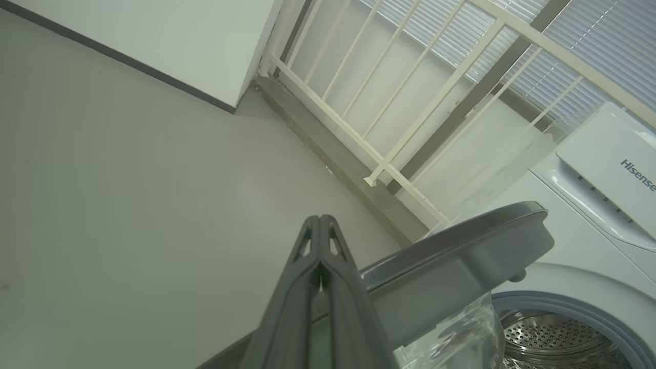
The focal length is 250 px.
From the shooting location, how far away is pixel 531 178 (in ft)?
1.452
